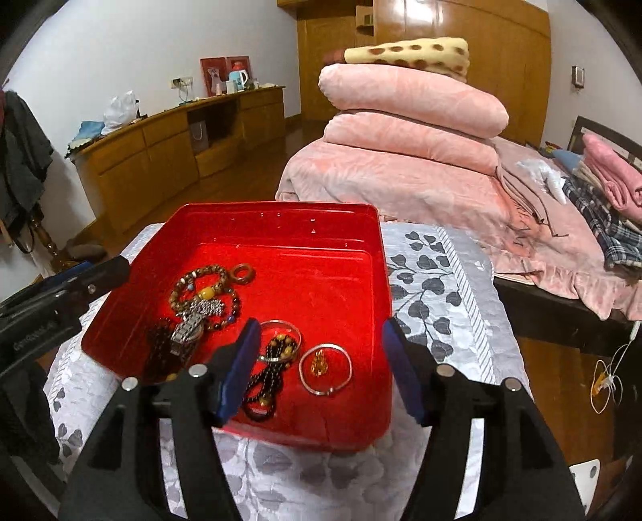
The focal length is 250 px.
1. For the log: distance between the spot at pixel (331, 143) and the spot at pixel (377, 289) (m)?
0.739 metres
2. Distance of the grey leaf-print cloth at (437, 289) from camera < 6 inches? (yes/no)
no
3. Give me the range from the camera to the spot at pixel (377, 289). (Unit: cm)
23.2 centimetres
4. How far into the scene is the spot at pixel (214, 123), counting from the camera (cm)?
174.2 centimetres
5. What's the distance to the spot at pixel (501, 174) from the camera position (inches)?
24.3 inches
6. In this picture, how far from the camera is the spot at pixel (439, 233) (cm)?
33.0 centimetres
